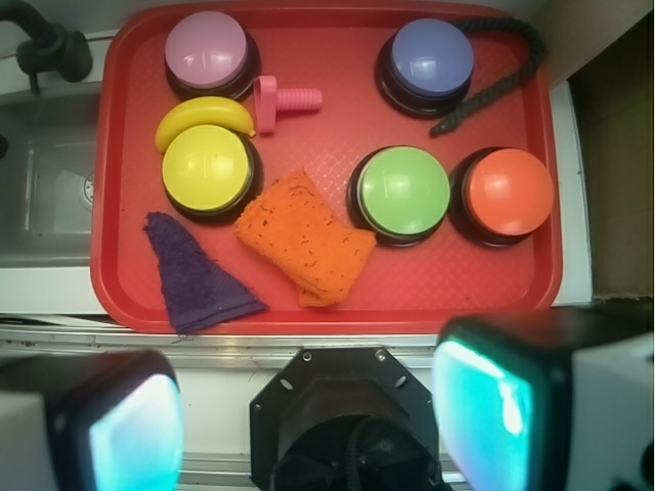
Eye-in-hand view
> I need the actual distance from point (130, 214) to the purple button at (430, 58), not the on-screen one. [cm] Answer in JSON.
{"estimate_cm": 29.4}
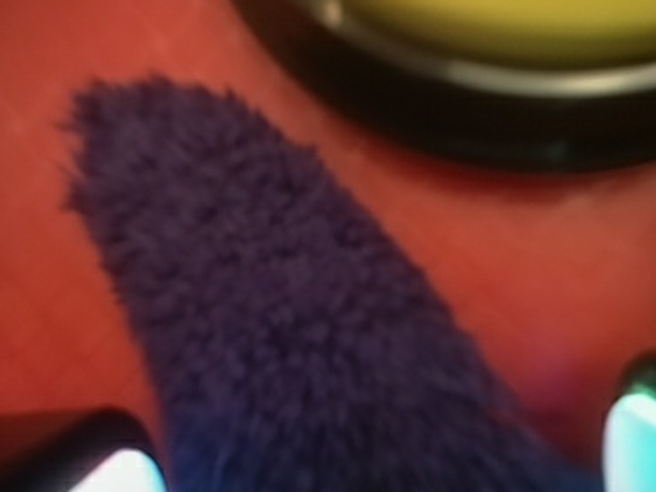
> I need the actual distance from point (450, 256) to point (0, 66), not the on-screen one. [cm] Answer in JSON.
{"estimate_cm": 7.4}
